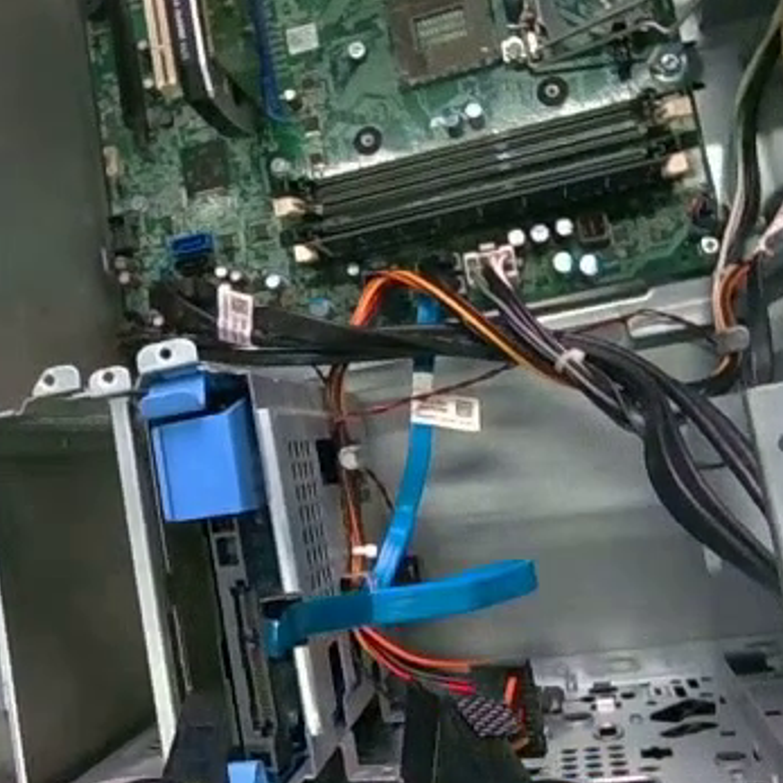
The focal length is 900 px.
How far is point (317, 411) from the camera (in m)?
0.31
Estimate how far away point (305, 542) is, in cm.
26.4
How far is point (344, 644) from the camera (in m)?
0.28
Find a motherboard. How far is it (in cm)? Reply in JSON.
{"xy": [380, 53], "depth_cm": 37.7}
